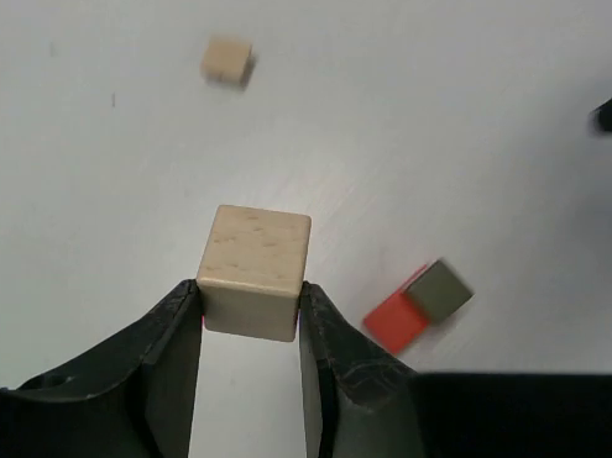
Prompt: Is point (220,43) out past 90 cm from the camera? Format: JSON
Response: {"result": false}

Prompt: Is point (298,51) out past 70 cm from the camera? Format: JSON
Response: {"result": false}

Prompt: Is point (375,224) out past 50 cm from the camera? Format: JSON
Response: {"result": false}

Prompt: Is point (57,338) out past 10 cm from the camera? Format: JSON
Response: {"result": true}

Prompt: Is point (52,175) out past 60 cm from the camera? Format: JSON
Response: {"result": false}

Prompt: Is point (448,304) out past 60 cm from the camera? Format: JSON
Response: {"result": false}

